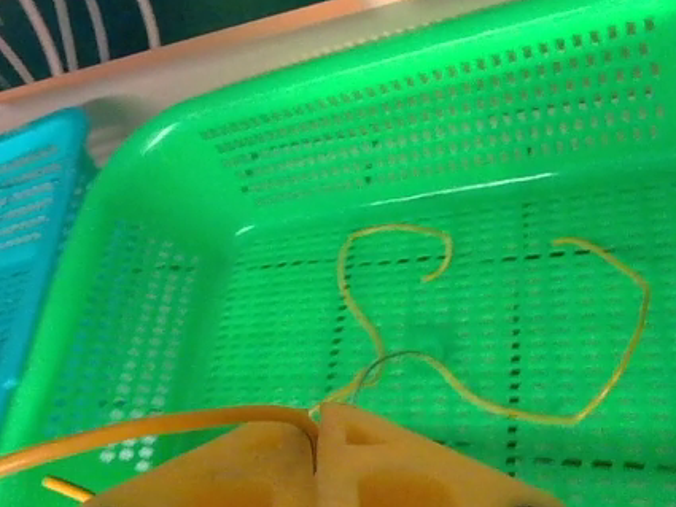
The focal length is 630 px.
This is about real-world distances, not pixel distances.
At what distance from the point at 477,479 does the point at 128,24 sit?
1.234 ft

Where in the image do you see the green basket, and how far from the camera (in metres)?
(268, 142), 0.366 metres

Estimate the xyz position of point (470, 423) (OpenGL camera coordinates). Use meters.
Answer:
(0.061, -0.079, -0.304)

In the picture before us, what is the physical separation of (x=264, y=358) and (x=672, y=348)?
0.687 ft

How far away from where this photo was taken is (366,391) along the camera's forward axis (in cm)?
33.3

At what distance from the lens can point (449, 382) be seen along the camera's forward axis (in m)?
0.316

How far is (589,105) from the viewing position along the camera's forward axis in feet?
1.010

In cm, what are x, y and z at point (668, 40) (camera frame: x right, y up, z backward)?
(14.2, 9.1, -27.1)

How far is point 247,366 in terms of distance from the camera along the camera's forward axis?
0.375 metres

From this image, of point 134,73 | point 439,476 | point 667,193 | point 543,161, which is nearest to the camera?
point 439,476

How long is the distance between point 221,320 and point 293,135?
0.416 ft

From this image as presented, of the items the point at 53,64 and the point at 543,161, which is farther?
the point at 53,64

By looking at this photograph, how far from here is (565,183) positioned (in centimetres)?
33.5

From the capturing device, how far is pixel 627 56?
11.19 inches

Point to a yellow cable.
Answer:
(172, 418)

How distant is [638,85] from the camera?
0.294 m

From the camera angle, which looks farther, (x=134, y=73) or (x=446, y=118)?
(x=134, y=73)

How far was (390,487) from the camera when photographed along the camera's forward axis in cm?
7.3

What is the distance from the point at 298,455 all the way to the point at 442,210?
29.6 centimetres
